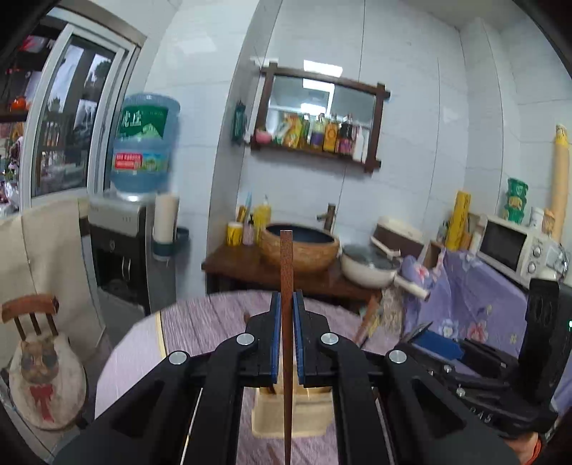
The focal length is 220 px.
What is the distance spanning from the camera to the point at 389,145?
3.656 feet

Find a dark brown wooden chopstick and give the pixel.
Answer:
[286, 272]

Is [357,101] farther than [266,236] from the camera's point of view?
Yes

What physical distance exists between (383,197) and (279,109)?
0.804 m

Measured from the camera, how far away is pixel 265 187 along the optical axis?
1.228 metres

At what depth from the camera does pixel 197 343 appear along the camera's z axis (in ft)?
1.456

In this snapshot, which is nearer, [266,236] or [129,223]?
[129,223]

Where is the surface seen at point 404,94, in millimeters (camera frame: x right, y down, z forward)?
(740, -913, 1006)

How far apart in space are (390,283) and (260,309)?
575mm

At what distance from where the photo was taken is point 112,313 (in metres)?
0.722

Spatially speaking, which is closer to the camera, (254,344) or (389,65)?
(254,344)

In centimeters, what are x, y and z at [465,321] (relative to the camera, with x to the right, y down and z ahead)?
(86.0, 39.1, 74.0)

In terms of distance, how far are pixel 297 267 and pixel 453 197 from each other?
1.191 meters

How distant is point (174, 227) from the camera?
28.13 inches

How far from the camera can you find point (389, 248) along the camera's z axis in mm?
1027

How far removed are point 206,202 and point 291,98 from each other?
2.572ft

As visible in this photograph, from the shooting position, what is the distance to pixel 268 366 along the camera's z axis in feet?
0.226

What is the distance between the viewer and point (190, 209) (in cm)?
87.9
